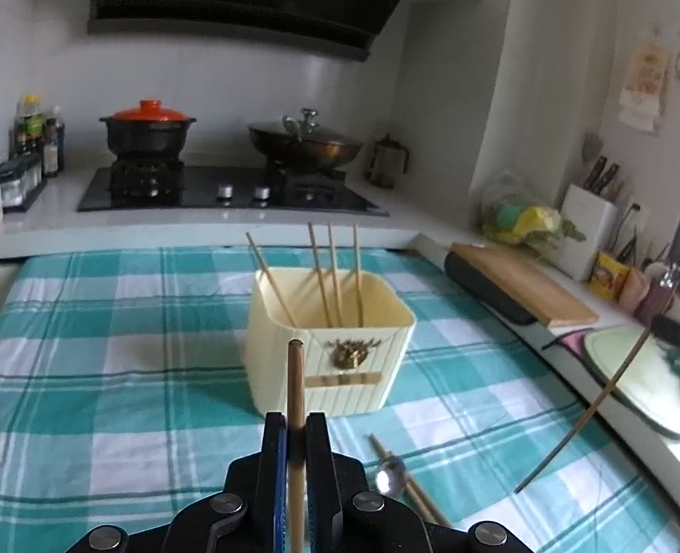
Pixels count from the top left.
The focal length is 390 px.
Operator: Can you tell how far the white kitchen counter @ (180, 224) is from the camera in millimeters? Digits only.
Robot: 712
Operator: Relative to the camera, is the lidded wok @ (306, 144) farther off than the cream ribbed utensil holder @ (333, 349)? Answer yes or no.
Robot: Yes
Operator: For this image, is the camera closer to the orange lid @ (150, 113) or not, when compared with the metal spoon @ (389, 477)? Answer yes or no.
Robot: No
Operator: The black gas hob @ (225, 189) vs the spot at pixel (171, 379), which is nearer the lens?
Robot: spot at pixel (171, 379)
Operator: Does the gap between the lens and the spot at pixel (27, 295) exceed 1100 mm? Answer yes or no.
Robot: No
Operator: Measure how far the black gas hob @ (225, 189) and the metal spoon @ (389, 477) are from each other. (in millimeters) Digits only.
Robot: 716
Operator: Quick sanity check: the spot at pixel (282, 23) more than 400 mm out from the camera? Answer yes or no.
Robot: Yes
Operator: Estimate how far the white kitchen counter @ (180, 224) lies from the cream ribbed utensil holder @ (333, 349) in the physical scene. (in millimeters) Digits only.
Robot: 479
